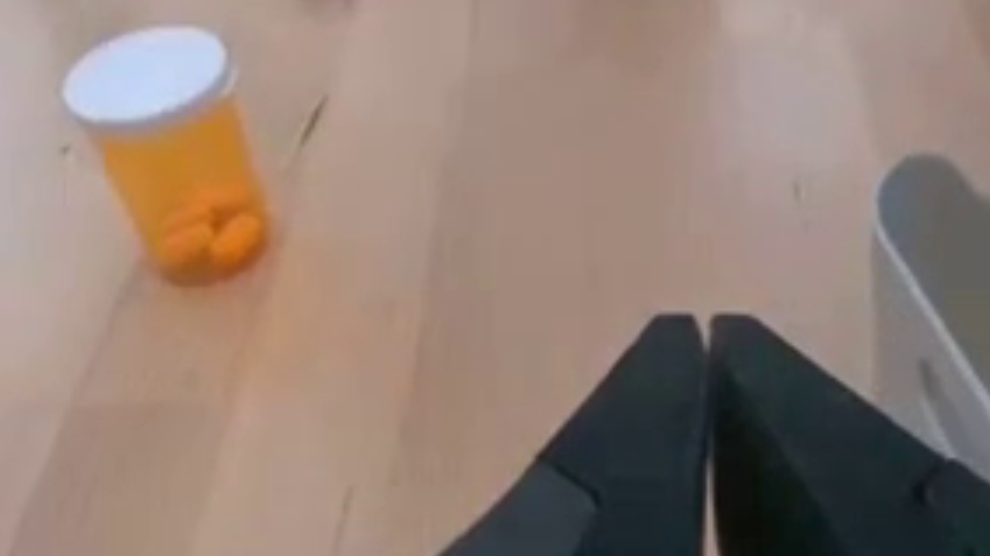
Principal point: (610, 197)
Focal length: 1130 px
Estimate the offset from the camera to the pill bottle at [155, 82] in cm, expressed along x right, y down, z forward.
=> (-12.4, -3.1, 31.4)
